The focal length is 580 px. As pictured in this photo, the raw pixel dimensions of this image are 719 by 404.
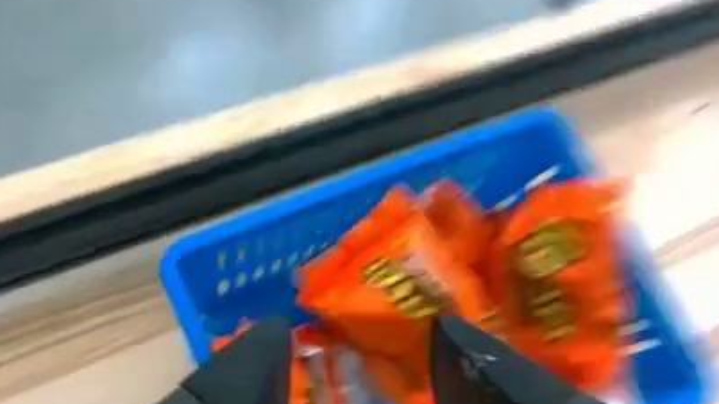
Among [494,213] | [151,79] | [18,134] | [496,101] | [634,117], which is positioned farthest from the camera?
[151,79]

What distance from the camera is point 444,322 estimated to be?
0.099m

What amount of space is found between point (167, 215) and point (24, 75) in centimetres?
113.1

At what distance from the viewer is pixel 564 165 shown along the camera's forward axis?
0.719ft

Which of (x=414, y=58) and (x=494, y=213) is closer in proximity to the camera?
(x=494, y=213)

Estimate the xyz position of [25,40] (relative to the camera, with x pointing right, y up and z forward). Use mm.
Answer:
(-693, 337, 1169)

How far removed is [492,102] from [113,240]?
0.175 meters

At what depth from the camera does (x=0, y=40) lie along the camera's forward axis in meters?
1.157

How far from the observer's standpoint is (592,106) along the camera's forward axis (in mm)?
302

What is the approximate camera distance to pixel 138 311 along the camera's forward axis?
0.214m

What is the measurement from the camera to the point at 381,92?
26.0cm

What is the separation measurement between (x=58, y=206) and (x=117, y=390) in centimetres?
7.2

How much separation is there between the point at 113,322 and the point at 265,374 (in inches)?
6.25

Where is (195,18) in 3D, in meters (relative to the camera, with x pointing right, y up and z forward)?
(-0.362, 0.403, 1.279)

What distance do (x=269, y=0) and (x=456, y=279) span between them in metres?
1.272

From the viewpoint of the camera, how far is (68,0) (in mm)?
1226

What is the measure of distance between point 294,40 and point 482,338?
50.94 inches

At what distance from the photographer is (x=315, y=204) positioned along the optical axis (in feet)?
0.609

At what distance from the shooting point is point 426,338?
178mm

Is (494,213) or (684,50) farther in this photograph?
(684,50)

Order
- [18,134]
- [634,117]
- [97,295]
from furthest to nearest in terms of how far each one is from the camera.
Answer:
1. [18,134]
2. [634,117]
3. [97,295]

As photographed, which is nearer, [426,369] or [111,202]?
[426,369]

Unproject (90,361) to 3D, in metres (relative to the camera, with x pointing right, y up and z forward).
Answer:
(-0.100, -0.059, 0.203)
